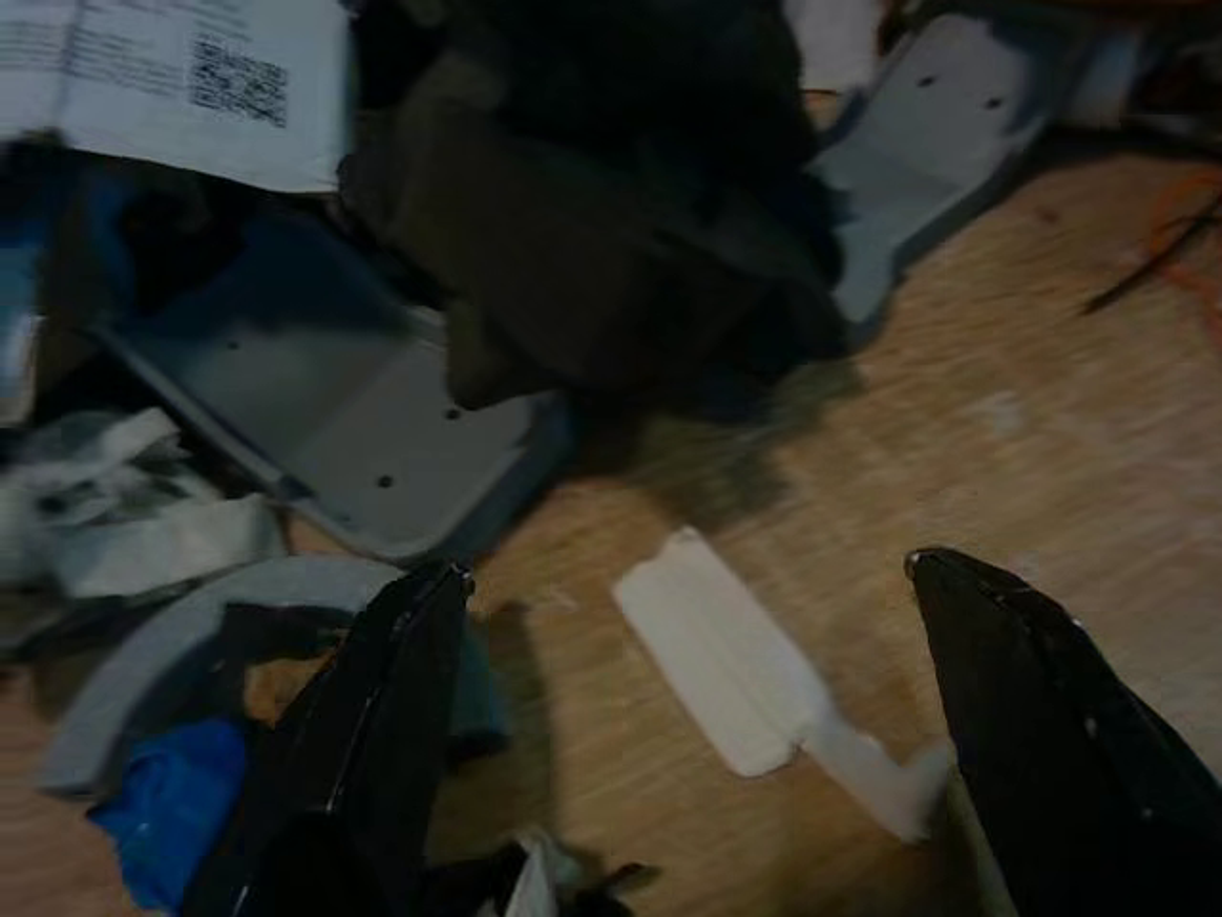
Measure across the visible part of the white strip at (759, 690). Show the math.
Real size ≈ 6.0 cm
Endpoints: (626, 574), (927, 836)
Size in pixels = sqrt((927 - 626)^2 + (836 - 574)^2) = 399 px
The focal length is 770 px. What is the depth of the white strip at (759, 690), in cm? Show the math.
Distance = focal length * real size / size in pixels = 770 * 6.0 / 399 = 11.6 cm
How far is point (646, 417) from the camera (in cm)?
15.8
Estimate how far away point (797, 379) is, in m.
0.162
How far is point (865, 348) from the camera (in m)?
0.167
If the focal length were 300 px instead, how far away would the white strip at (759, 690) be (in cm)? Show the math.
Distance = focal length * real size / size in pixels = 300 * 6.0 / 399 = 4.5 cm
